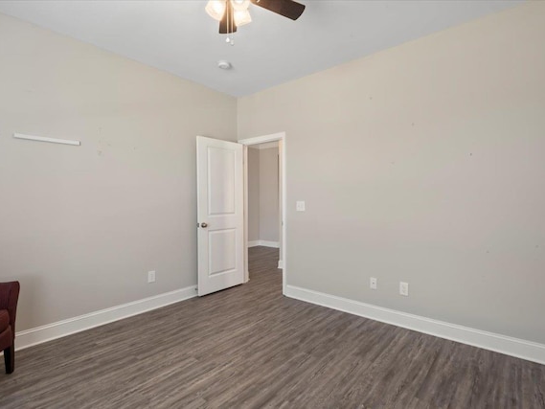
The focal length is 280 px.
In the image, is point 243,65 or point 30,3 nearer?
point 30,3

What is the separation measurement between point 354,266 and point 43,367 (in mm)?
2885

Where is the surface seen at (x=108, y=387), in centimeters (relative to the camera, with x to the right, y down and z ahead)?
(-112, 125, 193)

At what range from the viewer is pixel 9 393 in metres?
1.88

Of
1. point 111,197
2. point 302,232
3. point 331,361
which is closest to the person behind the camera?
point 331,361

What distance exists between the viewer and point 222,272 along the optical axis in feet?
12.7

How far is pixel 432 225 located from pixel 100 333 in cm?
333

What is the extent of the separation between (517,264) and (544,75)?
1497 mm

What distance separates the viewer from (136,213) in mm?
3150

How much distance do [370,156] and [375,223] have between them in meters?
0.73

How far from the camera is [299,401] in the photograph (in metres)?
1.76

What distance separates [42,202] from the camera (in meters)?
2.54

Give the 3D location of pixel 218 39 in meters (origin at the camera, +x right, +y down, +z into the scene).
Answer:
(-0.51, -1.58, 2.67)

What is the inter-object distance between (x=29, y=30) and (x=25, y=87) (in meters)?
0.51

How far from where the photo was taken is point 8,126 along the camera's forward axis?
7.80ft

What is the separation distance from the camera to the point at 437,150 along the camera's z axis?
8.35ft

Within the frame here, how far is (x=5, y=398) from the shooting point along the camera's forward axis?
71.6 inches

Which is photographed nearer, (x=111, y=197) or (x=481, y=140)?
(x=481, y=140)

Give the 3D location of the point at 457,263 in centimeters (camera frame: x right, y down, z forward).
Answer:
(167, 54, 245)

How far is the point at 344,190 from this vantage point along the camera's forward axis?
3169 millimetres

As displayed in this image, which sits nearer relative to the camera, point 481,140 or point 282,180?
point 481,140

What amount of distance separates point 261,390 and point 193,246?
2195 millimetres

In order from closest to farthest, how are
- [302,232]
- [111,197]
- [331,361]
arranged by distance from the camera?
[331,361] < [111,197] < [302,232]
